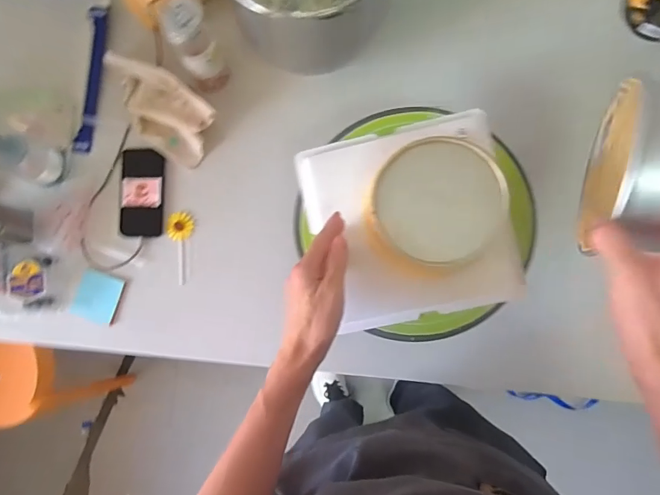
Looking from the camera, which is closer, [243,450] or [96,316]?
[243,450]

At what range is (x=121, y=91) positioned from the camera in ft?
2.239

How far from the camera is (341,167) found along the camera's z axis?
0.532 m

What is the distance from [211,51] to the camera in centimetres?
64.5

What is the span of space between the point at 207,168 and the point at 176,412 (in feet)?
3.473

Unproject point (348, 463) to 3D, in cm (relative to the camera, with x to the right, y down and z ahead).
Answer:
(1.8, 22.5, 43.4)

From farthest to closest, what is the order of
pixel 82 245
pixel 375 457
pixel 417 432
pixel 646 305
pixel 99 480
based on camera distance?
pixel 99 480 → pixel 82 245 → pixel 417 432 → pixel 375 457 → pixel 646 305

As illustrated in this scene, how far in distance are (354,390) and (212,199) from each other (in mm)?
910

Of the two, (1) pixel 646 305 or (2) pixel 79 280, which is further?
(2) pixel 79 280

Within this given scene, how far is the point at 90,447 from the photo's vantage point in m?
1.370

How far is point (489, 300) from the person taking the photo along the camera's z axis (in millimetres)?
535

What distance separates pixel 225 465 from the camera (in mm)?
355

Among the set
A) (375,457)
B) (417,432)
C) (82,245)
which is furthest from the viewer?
(82,245)

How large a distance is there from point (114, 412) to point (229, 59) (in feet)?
4.198

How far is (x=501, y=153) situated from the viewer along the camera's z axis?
1.838 ft

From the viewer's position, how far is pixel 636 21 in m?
0.700

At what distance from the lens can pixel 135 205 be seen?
687 mm

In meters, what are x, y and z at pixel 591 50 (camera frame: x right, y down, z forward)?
(0.352, -0.265, 0.647)

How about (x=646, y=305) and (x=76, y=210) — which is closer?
(x=646, y=305)

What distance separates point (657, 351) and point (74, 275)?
746mm

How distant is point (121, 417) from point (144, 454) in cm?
15.4

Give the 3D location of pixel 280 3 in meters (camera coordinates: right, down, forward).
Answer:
(-0.082, -0.379, 0.699)

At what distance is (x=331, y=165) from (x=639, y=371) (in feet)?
1.175
